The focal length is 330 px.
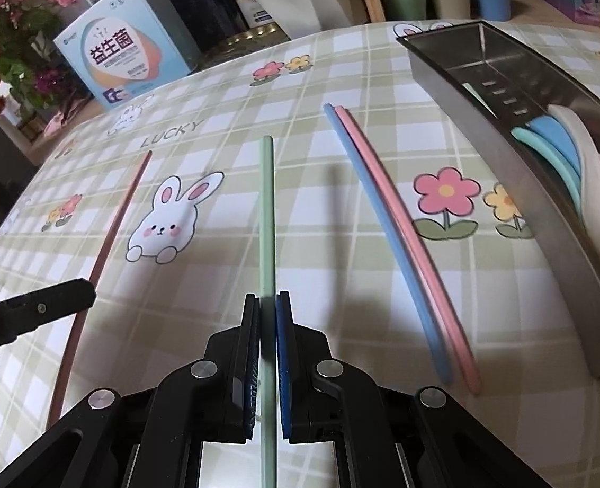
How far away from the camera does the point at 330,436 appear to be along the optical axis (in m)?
0.07

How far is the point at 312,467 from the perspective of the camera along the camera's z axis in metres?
0.12

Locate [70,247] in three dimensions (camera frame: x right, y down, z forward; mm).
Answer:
(-240, 6, 284)

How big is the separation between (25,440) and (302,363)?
0.861 feet

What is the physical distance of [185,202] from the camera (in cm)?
25.5

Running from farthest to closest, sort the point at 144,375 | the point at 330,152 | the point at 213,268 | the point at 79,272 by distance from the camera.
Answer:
the point at 79,272 → the point at 330,152 → the point at 213,268 → the point at 144,375

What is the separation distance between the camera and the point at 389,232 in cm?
17.8

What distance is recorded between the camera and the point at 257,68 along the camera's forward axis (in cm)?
37.7

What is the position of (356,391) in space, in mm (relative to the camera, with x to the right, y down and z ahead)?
(14, 36, 73)

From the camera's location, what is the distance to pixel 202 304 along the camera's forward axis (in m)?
0.19

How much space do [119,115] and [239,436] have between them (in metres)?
0.58

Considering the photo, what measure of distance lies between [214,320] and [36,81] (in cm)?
110.9

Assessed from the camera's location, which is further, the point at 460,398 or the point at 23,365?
the point at 23,365

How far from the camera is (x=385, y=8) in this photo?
1.142ft

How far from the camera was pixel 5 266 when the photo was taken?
331 mm

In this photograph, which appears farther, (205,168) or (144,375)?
(205,168)

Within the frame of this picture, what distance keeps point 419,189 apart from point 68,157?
582mm

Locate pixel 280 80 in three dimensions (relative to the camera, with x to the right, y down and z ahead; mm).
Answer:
(-18, -182, 333)

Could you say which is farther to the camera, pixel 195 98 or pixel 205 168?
pixel 195 98

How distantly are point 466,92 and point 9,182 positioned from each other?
966 mm

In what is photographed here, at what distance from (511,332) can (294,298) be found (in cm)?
11.3

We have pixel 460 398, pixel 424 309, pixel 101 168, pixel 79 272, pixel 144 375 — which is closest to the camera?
pixel 460 398

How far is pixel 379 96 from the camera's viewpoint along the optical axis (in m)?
0.26
